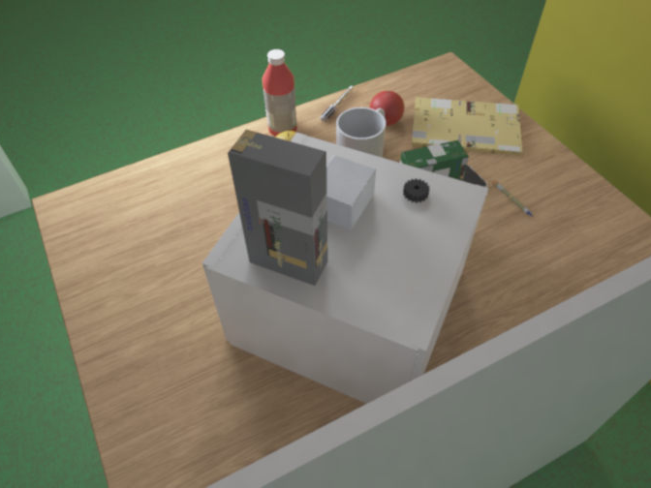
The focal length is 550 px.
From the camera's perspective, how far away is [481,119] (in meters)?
1.151

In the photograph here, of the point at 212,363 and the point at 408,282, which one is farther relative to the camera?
the point at 212,363

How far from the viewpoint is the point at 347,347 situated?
68.5 cm

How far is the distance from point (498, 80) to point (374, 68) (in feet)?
1.755

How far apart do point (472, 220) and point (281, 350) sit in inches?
12.46

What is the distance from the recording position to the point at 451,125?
1.141m

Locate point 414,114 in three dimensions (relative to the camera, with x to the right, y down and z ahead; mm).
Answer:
(186, -272, 1177)

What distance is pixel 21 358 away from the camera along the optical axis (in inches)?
63.65

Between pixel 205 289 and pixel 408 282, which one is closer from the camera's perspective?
pixel 408 282

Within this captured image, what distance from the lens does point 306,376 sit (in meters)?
0.811

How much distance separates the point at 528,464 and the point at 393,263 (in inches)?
31.23

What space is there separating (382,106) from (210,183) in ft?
1.219

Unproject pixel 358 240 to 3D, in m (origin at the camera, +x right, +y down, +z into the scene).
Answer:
(0.043, -0.004, 0.714)

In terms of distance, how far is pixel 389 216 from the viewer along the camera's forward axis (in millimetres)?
739

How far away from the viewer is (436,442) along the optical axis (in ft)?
2.069

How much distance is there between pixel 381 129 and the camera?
1.068m

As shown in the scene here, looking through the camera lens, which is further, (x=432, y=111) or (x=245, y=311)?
(x=432, y=111)
